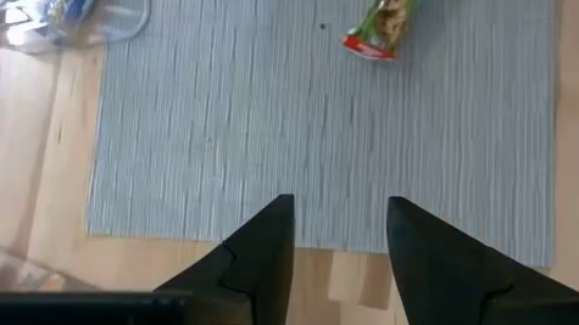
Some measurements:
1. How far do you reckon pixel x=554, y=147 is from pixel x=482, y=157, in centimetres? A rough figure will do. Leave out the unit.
5
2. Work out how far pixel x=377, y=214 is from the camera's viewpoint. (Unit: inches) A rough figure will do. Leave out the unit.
11
